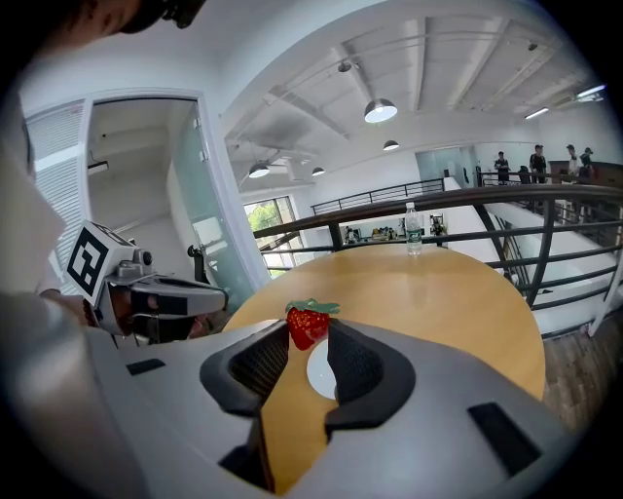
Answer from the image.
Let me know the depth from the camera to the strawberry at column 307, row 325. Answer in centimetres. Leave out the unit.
10
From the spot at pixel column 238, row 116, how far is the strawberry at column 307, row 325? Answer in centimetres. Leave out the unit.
177
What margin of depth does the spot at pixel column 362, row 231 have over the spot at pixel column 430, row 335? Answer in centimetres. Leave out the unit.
583
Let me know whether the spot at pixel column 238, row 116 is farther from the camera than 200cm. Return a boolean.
False
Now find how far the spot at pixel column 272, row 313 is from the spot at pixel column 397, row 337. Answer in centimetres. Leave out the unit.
50
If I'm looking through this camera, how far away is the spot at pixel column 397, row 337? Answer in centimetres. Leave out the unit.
7
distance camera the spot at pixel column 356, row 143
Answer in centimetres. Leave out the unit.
498
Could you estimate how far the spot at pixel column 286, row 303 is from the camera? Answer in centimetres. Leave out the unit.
53
